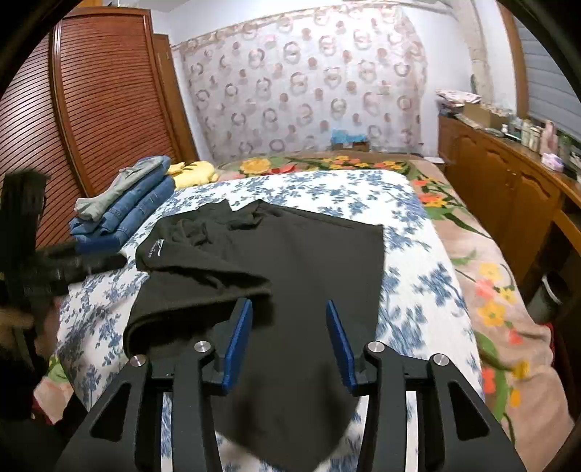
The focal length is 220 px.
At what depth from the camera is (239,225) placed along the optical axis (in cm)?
31.2

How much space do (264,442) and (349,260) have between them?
7.54 inches

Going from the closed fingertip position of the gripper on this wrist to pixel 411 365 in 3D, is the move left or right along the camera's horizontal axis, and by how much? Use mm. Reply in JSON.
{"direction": "right", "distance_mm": 45}

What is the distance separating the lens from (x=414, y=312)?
0.581ft

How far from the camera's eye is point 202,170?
117.1 centimetres

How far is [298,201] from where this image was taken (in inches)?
14.23

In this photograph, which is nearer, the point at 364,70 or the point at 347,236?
the point at 347,236

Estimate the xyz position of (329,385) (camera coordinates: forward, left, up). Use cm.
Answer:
(14.3, -2.9, -10.0)

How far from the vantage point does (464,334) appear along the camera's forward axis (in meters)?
0.14

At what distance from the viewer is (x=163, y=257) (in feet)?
0.78

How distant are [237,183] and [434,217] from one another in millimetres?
668

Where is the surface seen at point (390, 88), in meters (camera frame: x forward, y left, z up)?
(1.392, -0.839, 1.351)

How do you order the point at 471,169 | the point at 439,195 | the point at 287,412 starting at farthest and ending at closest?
the point at 471,169 > the point at 439,195 > the point at 287,412

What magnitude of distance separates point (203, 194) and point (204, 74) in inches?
78.31

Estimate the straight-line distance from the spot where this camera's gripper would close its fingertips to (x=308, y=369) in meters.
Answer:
0.06

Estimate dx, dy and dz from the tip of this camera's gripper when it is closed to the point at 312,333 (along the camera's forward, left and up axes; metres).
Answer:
(0.051, -0.018, -0.034)

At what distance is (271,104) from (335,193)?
1.83 meters

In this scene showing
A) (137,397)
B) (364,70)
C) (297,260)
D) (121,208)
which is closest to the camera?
(137,397)

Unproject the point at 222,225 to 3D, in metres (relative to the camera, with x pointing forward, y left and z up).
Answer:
(0.317, 0.097, 0.034)

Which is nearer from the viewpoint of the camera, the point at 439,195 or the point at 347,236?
the point at 347,236

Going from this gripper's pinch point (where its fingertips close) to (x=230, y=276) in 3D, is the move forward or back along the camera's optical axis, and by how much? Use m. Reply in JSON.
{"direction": "forward", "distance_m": 0.074}

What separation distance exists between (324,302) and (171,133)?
139.7 cm

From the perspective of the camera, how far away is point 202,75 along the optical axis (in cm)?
156.5

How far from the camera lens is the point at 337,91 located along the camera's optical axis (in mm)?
1544

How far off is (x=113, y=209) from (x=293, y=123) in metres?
1.86

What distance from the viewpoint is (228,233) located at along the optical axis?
1.000 ft
